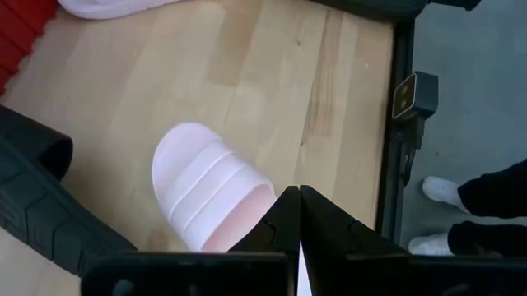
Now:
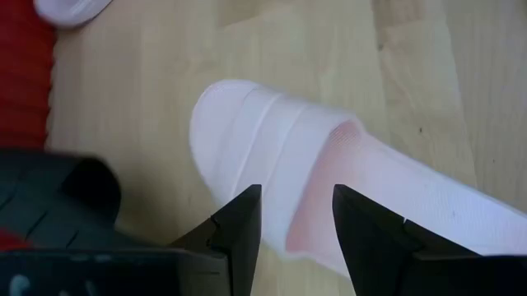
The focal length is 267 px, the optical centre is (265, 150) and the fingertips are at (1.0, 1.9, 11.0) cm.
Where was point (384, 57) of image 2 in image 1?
[302, 151]
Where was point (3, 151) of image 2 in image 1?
out of view
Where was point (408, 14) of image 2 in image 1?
[323, 131]
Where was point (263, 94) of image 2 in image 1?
[221, 147]
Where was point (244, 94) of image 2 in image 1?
[208, 140]
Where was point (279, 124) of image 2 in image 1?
[225, 171]
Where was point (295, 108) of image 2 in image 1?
[238, 164]
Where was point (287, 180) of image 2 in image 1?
[217, 208]
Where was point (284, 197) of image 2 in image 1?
[212, 217]
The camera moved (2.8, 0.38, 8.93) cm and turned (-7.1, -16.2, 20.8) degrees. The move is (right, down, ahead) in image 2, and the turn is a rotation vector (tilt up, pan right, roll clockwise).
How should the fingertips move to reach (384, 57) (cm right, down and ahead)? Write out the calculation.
In image 1: (302, 151)
Lens distortion: small
With the camera's turn undone = (302, 151) rotated by (7.1, 16.2, -20.8) degrees = (375, 88)
Disparity in y = 88 - 57 = 31 px
Pixels from centre = 88 - 150 = -62 px
Depth = (focal length * move down - pixels from centre * move ahead) / disparity = (267 * 0.38 - (-62) * 8.93) / 31 = (101.46 - (-553.66)) / 31 = 655.12 / 31 = 21.1 cm
Right of the camera ~ 9.5 cm
Down from the camera ~ -7.5 cm
From the fingertips = (right, down, depth) - fingertips = (9.5, -7.5, 21.1) - (1.0, 1.9, 11.0) = (8.5, -9.4, 10.1) cm
If I closed now, would that point be between the fingertips? no
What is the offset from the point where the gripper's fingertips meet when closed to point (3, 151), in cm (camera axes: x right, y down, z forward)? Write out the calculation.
In image 1: out of view, so can't triangulate
Depth ~ 20.1 cm
Right of the camera ~ -20.0 cm
Down from the camera ~ 0.1 cm
From the fingertips = (right, down, depth) - fingertips = (-20.0, 0.1, 20.1) - (1.0, 1.9, 11.0) = (-21.0, -1.8, 9.1) cm
If I closed now, would that point be between the fingertips? no
